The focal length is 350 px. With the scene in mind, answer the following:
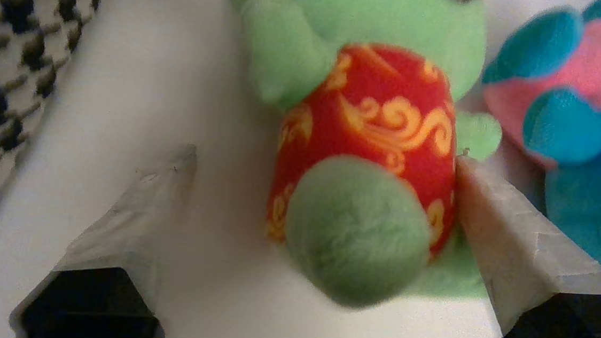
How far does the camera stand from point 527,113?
0.188 metres

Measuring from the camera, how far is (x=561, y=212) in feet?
0.622

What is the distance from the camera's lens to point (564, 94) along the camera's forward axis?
0.168 metres

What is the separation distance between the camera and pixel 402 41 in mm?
136

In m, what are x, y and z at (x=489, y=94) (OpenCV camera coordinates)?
(0.115, -0.045, 0.215)

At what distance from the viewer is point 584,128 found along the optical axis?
171 millimetres

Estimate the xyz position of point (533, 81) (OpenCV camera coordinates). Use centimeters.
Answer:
(12.7, -4.7, 19.2)

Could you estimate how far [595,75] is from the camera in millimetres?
186

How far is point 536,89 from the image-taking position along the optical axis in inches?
7.57

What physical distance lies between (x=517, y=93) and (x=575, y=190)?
0.060 m

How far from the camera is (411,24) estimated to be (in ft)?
0.451

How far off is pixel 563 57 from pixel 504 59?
0.027 meters

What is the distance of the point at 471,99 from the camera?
0.716 ft

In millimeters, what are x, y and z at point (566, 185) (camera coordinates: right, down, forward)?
(141, 9, 187)
